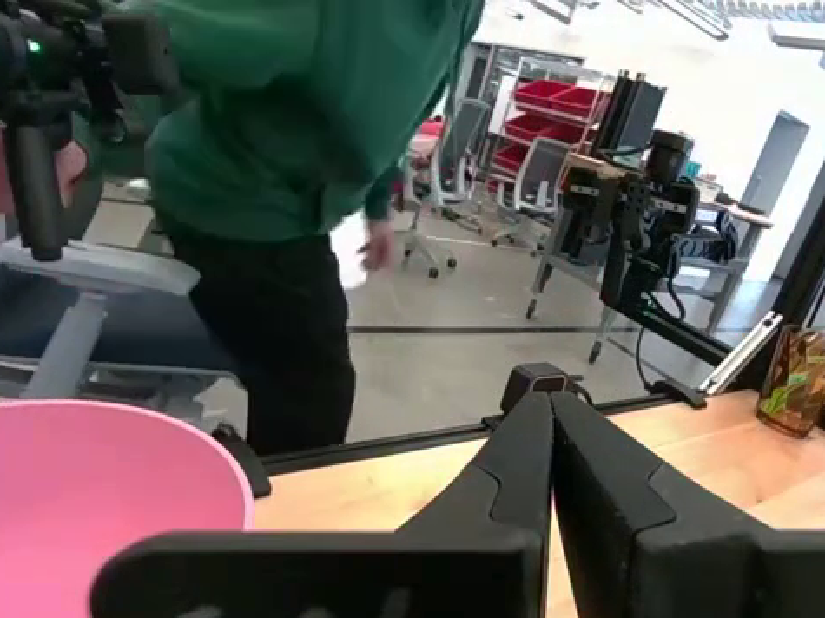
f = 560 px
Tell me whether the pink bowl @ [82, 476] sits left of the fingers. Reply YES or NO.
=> YES
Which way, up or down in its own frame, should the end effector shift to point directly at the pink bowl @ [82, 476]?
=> down
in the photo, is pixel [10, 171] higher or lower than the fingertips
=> higher
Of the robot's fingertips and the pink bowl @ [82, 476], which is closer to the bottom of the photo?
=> the pink bowl @ [82, 476]
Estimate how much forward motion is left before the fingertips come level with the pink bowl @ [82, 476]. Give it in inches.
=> 4.3 in
